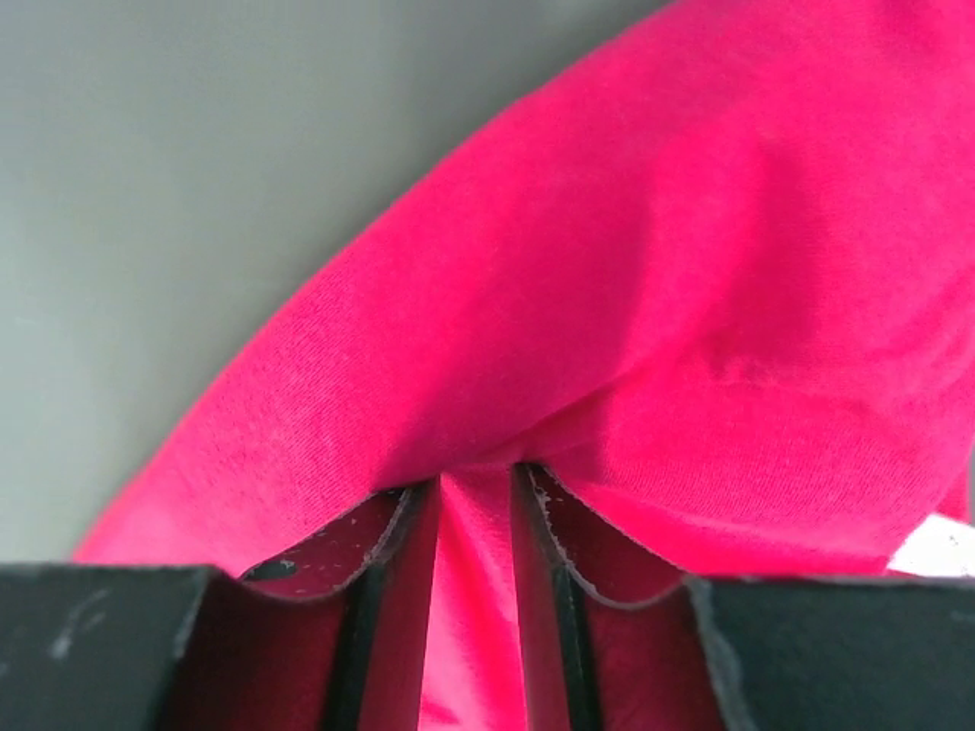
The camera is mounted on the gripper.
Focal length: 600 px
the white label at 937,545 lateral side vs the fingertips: right
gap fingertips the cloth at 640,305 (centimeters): 5.7
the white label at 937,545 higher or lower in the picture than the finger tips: lower
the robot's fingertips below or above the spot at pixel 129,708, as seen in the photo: above
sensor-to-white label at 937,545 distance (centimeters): 14.7
